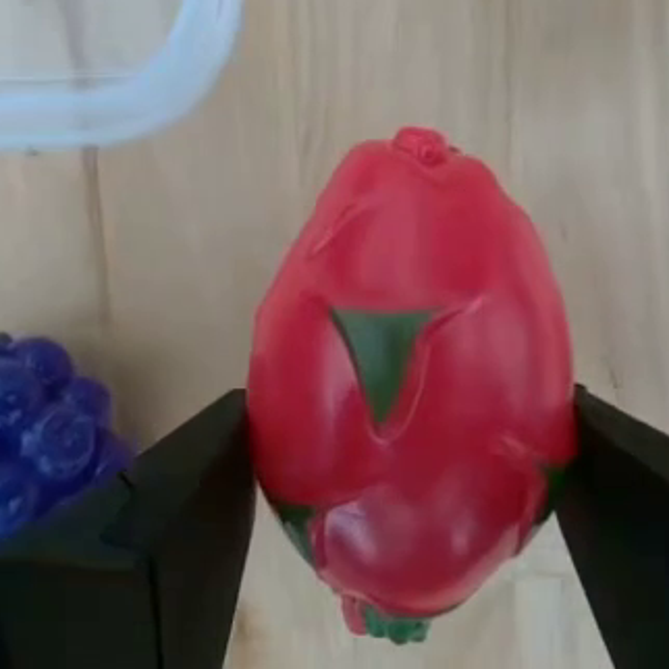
Suppose two grippers wait at opposite side edges of the image. Which one, left or right, has the longer reach to the purple berry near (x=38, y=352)?
Answer: right
If the purple berry stays put and the large red fruit near (x=412, y=433) is nudged sideways toward it, is the large red fruit near (x=412, y=433) nudged right or left?
Answer: left
Suppose scene points in front of the lens get negative z values. Which object's z is the maximum of the two, the large red fruit near (x=412, y=433) or the purple berry?
Answer: the large red fruit
